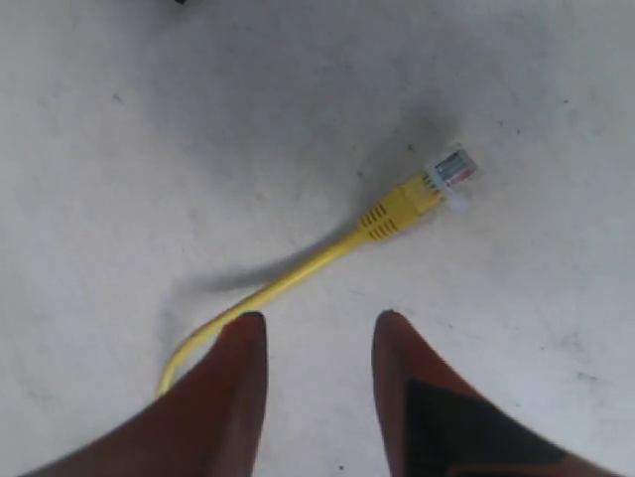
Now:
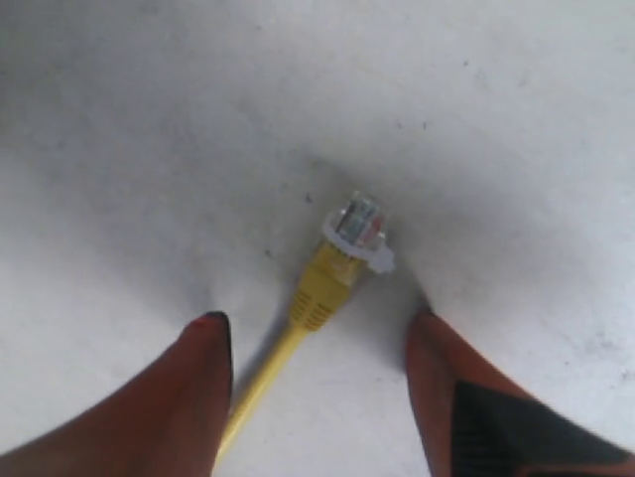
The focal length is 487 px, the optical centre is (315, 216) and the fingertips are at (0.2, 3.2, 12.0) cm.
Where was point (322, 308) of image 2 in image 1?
[391, 224]
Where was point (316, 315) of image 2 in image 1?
[382, 228]
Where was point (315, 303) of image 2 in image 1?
[387, 218]
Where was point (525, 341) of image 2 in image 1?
[516, 318]
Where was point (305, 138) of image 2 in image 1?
[427, 103]
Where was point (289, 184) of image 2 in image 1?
[399, 131]
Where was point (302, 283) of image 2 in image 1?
[385, 198]
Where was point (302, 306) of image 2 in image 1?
[375, 216]
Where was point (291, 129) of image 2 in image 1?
[421, 93]
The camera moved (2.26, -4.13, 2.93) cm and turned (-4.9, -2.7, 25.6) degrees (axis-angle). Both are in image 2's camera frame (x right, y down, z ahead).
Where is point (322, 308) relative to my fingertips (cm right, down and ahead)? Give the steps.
Match in image 1: (391, 224)
Lens distortion: small
Corrected for the turn = (391, 224) rotated by (4.9, 2.7, -25.6) degrees = (401, 144)
Parallax in y = 144 - 308 = -164 px
Pixels from centre = 144 - 216 = -72 px
Depth = (focal length × move down - pixels from centre × move ahead) / parallax = (487 × (-4.13) - (-72) × 2.93) / (-164) = (-2011.31 - (-210.96)) / (-164) = -1800.35 / (-164) = 11.0 cm
Right of the camera = (x - centre x) × depth / focal length = (322 - 315) × 11.0 / 487 = 0.2 cm
Down from the camera = (y - centre y) × depth / focal length = (308 - 216) × 11.0 / 487 = 2.1 cm
From the fingertips = (right, down, depth) - fingertips = (0.2, 2.1, 11.0) - (0.2, 3.2, 12.0) = (0.0, -1.1, -1.0) cm
Would the fingertips close on that exact spot? maybe
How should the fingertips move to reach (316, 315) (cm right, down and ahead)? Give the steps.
Match in image 1: (382, 228)
Lens distortion: small
Corrected for the turn = (382, 228) rotated by (4.9, 2.7, -25.6) degrees = (395, 152)
Parallax in y = 152 - 315 = -163 px
Pixels from centre = 152 - 216 = -64 px
Depth = (focal length × move down - pixels from centre × move ahead) / parallax = (487 × (-4.13) - (-64) × 2.93) / (-163) = (-2011.31 - (-187.52)) / (-163) = -1823.79 / (-163) = 11.2 cm
Right of the camera = (x - centre x) × depth / focal length = (316 - 315) × 11.2 / 487 = 0.0 cm
Down from the camera = (y - centre y) × depth / focal length = (315 - 216) × 11.2 / 487 = 2.3 cm
From the fingertips = (right, down, depth) - fingertips = (0.0, 2.3, 11.2) - (0.2, 3.2, 12.0) = (-0.2, -0.9, -0.8) cm
Would the fingertips close on that exact spot? maybe
